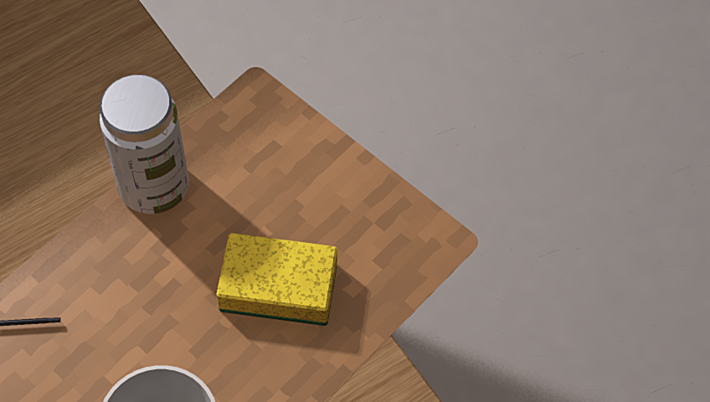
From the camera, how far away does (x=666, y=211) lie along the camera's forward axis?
213.2 centimetres

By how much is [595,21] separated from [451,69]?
0.260m

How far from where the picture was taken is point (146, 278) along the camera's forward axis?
119.7 centimetres

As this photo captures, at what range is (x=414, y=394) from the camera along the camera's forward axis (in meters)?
1.150

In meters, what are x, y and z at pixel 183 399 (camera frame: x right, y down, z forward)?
(-0.133, 0.154, 1.087)

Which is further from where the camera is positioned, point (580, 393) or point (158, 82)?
point (580, 393)

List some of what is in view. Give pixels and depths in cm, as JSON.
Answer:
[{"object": "sponge", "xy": [277, 279], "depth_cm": 116.2}]

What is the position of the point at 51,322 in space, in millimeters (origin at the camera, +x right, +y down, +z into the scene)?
(-254, 101, 1168)

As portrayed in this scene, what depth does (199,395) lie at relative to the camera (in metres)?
1.065

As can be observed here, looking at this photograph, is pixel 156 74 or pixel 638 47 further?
pixel 638 47

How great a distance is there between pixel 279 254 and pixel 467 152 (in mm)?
1040

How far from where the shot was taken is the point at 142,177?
3.829 feet

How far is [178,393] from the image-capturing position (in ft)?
3.552

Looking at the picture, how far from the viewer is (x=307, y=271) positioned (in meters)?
1.166

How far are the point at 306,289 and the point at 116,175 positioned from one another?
19.0 cm

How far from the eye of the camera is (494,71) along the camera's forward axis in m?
2.254

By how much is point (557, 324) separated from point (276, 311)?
94.7cm

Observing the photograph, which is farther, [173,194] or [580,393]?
[580,393]
